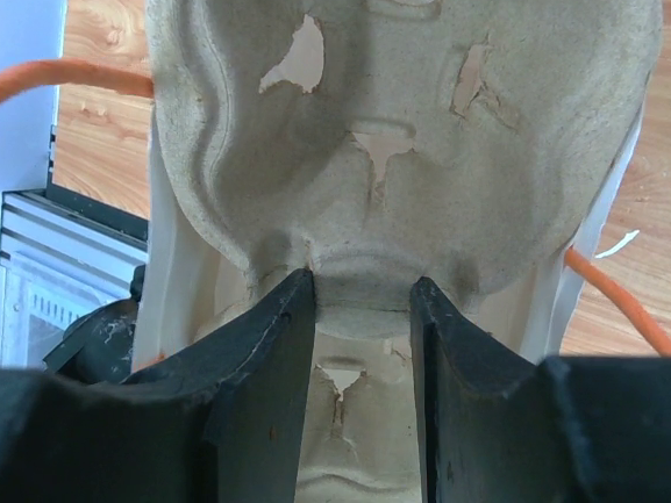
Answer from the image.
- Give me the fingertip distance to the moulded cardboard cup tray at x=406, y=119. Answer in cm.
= 4.9
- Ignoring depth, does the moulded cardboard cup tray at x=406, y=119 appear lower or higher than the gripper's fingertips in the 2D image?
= higher
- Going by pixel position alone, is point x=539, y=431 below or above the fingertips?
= below
